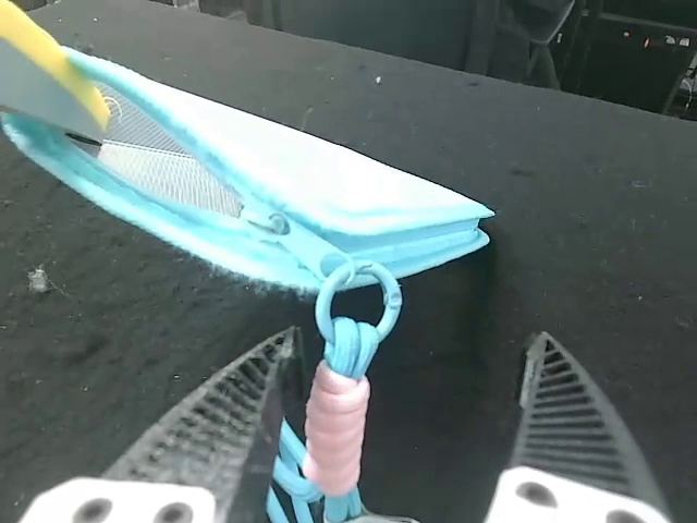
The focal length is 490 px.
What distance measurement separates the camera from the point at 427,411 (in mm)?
216

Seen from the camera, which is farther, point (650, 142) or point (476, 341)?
point (650, 142)

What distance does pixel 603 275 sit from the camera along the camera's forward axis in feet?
0.872

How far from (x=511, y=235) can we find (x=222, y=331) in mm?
171

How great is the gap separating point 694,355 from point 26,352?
31.9 centimetres

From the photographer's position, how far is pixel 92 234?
11.83 inches

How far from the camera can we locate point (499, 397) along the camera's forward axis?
21.9cm

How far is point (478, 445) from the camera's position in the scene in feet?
0.674

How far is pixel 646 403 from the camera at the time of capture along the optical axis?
8.48 inches

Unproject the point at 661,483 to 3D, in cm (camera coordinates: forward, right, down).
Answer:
(19.3, 12.5, 8.9)

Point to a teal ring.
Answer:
(357, 301)

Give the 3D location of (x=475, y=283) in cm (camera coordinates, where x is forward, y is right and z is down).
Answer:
(26.4, 7.1, 1.5)

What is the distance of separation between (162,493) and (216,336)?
172 millimetres

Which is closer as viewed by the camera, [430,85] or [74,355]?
[74,355]

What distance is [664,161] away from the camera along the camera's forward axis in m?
0.332

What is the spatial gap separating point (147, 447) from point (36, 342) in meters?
0.199

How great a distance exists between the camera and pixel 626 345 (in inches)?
9.27

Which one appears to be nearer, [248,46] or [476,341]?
[476,341]

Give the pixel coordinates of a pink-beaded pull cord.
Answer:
(332, 427)

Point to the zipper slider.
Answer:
[278, 226]
